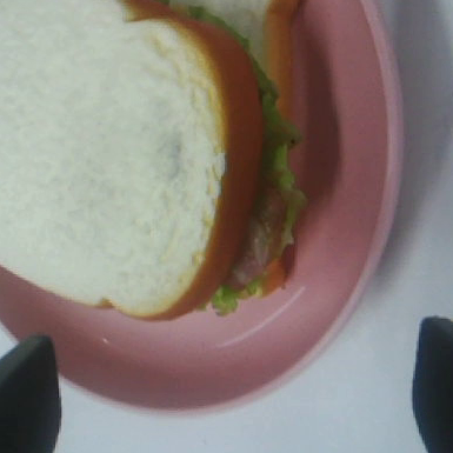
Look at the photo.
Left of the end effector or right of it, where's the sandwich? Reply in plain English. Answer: The sandwich lies to the gripper's left.
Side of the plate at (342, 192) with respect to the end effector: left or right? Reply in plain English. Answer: To reach the plate, the hand has to go right.
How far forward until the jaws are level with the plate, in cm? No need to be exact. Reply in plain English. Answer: The fingertips would draw even with the plate after a forward move of 8 cm.
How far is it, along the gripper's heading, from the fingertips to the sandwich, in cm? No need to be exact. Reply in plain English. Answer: Measured along the approach axis, the fingertips are short of the sandwich by 8 cm.
